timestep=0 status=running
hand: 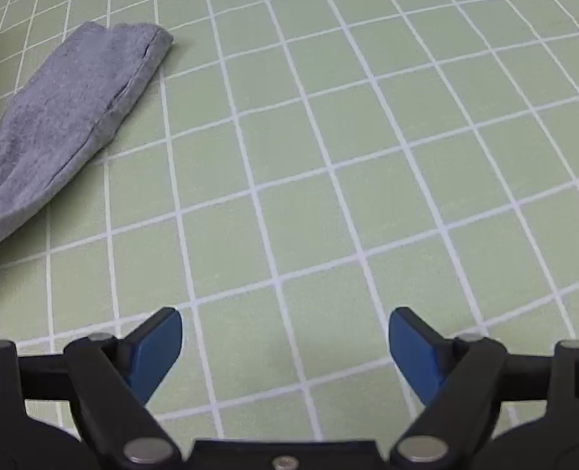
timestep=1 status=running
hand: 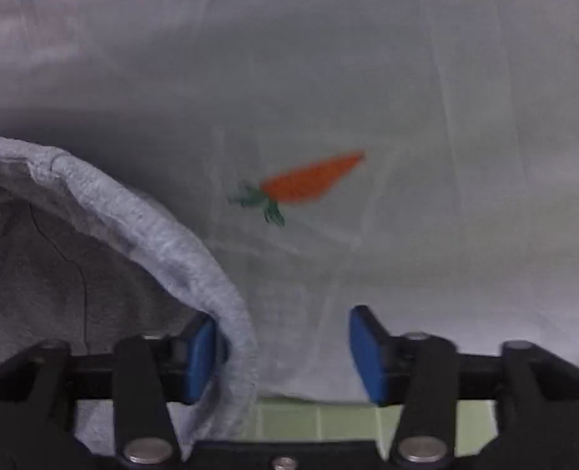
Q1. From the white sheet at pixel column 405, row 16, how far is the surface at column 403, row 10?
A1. 0.2 centimetres

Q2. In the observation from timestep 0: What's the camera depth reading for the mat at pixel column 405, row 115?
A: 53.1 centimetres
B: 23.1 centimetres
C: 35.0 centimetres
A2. B

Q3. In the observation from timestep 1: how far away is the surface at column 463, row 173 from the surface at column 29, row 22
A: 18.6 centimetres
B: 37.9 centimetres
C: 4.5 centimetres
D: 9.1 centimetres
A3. A

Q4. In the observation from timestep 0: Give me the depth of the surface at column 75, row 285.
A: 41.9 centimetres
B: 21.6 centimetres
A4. B

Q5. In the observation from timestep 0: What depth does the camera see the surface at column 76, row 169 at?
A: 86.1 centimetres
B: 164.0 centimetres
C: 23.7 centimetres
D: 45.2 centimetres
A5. C

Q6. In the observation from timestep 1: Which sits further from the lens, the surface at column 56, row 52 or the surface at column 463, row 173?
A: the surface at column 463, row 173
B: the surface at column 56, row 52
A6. A

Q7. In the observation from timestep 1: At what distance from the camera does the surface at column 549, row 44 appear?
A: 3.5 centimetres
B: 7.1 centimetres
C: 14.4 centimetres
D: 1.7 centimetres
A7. C

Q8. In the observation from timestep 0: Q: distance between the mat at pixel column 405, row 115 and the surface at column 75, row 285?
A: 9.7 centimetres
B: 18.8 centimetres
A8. B

